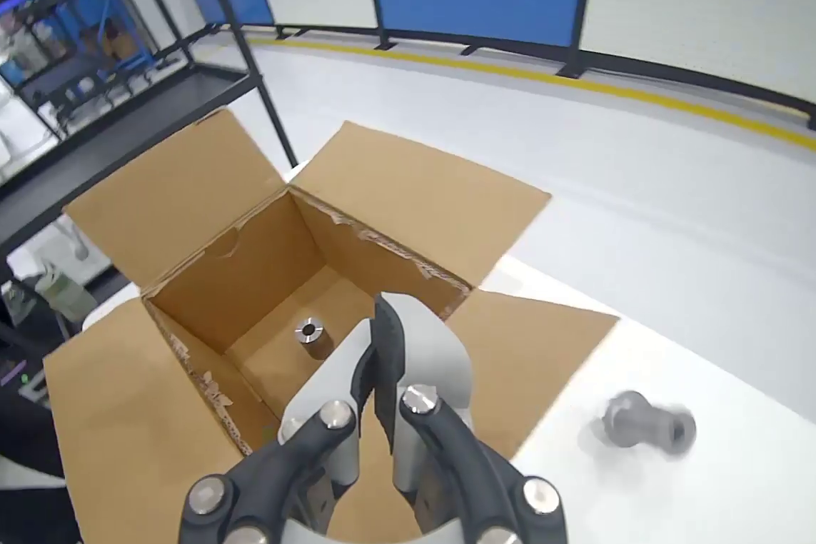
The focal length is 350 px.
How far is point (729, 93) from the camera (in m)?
1.605
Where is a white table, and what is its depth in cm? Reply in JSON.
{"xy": [691, 534], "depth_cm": 29.8}
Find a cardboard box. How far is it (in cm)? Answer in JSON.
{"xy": [177, 210], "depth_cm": 40.0}
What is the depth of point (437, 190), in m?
0.369
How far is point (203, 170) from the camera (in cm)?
40.8
